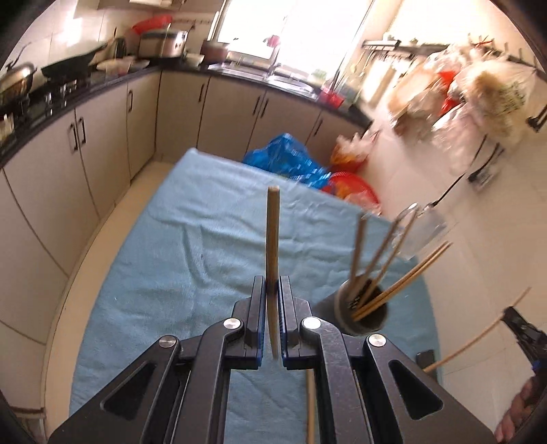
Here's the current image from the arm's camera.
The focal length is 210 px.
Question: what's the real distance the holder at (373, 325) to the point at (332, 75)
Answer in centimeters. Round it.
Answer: 187 cm

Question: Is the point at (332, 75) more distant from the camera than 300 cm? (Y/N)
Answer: N

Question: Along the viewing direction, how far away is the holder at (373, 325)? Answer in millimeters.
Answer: 243 mm

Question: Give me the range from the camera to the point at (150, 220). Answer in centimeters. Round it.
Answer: 32 cm

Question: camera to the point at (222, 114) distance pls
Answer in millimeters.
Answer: 1219 mm

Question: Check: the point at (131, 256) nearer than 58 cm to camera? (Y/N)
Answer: Y

